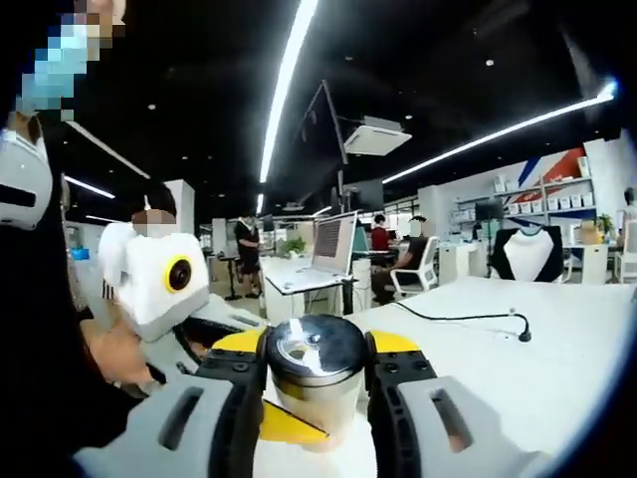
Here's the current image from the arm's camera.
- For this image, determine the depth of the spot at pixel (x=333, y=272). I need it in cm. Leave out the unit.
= 84.9
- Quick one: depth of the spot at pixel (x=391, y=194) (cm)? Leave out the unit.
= 608.0
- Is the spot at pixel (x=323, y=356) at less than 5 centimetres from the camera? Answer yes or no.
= No.
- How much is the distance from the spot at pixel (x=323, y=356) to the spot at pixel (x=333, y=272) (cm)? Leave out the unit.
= 76.4
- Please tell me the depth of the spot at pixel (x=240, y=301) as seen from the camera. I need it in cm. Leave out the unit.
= 357.5
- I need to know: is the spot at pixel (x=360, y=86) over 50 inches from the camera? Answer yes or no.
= Yes.
